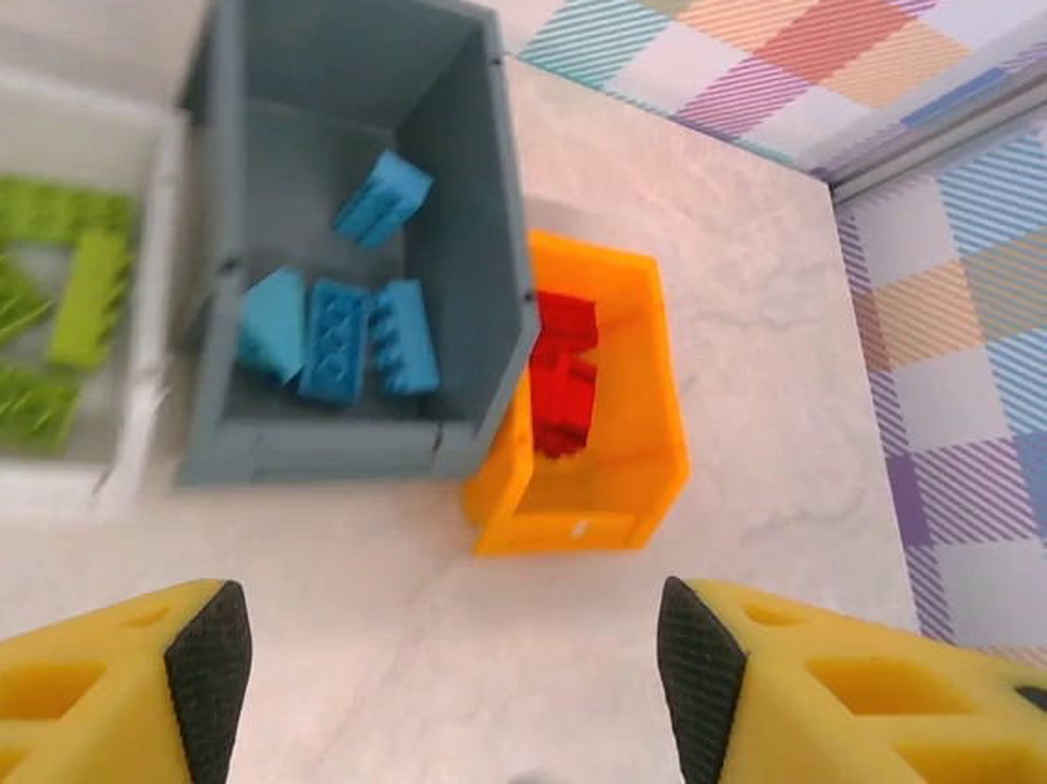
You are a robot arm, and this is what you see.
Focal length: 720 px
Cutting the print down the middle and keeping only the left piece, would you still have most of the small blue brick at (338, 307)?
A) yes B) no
A) yes
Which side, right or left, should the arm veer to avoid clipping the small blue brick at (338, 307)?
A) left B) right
B) right
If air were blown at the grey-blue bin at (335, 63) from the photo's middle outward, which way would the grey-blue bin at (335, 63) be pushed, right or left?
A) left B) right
A) left
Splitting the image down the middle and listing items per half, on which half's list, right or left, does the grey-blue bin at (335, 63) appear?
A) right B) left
B) left
